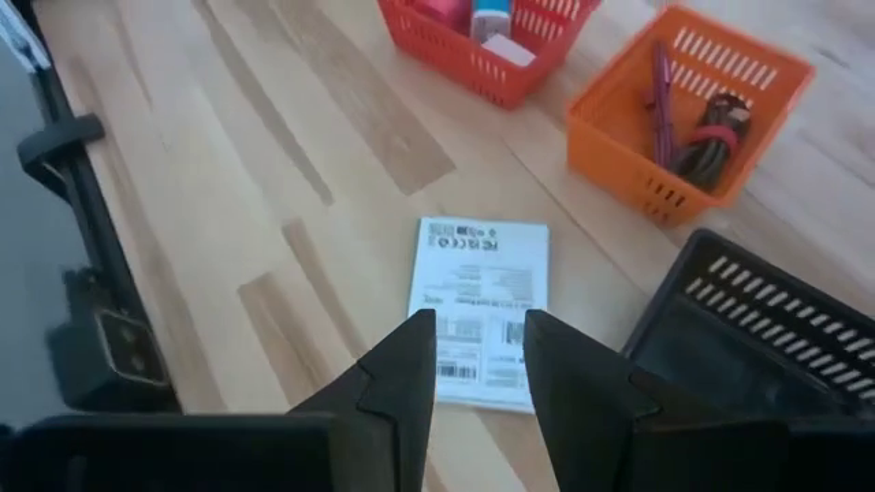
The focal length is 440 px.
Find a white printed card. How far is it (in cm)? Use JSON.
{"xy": [477, 310], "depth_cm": 26.1}
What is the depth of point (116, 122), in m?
0.352
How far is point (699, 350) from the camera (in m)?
0.264
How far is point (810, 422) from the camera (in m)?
0.035
